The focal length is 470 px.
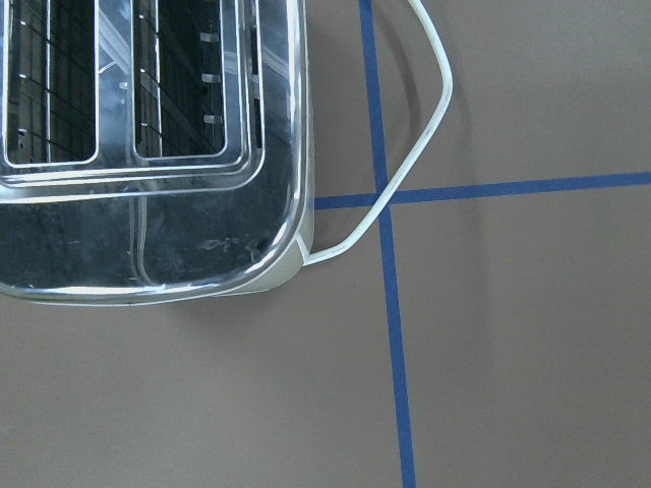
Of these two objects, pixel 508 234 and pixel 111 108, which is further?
pixel 508 234

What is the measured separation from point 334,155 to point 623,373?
27.8cm

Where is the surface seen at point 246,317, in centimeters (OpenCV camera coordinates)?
(-6.1, 5.5, 36.3)

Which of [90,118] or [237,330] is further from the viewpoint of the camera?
[237,330]

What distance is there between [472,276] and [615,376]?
132 mm

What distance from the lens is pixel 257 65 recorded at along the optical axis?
0.642 ft

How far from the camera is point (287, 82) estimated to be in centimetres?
19.5

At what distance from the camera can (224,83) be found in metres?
0.19

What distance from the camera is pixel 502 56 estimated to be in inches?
14.96

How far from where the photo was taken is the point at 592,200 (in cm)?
37.0

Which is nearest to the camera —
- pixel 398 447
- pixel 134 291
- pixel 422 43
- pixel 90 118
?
pixel 134 291

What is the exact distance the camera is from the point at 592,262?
36.6cm

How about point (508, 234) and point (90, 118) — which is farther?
point (508, 234)

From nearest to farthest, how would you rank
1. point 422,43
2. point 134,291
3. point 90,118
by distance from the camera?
point 134,291, point 90,118, point 422,43

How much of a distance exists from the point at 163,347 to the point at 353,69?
265 mm

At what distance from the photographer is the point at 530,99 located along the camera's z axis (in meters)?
0.38

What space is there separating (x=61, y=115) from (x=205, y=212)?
0.364 feet

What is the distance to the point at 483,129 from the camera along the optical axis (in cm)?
37.5

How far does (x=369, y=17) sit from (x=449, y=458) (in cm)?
35.1

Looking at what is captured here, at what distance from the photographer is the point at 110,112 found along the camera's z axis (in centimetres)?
19.0

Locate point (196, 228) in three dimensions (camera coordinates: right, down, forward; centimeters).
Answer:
(-5.1, -0.7, 18.6)

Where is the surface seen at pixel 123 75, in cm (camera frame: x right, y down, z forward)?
(-8.2, -6.9, 19.2)

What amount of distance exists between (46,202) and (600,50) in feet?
1.35
